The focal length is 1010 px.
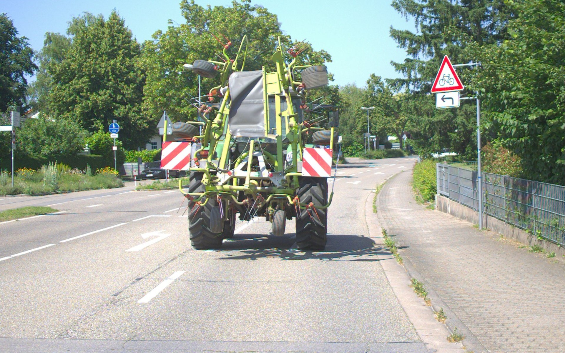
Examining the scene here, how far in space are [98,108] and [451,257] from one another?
61.9 metres

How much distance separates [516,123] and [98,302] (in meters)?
7.04

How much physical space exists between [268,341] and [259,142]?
22.1 feet

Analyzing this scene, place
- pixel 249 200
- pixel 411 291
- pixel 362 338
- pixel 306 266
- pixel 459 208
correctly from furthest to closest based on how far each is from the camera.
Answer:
1. pixel 459 208
2. pixel 249 200
3. pixel 306 266
4. pixel 411 291
5. pixel 362 338

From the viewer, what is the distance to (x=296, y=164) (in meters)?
16.3

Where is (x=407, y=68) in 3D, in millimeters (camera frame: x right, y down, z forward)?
(6644, -5411, 52801)

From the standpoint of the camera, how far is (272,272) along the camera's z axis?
13.7m

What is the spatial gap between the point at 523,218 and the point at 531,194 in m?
0.59

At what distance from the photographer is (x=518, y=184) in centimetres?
1778

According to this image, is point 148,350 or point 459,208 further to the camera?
point 459,208

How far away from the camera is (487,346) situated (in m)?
8.23

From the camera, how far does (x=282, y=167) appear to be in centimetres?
1599

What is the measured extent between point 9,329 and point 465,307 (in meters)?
4.52

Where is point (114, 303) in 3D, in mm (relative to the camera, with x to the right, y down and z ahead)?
(-1800, 1400, 10890)

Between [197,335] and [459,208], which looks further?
[459,208]

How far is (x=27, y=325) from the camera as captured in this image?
9391 millimetres

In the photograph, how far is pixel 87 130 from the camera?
216 feet

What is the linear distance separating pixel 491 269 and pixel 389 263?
6.14 ft

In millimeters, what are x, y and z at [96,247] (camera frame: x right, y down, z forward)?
(-3238, 1305, 17732)

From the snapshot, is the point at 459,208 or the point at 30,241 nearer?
the point at 30,241

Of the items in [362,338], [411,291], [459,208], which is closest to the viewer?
[362,338]

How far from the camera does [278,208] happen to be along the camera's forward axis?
1492 cm

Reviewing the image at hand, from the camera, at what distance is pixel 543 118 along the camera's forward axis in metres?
13.9
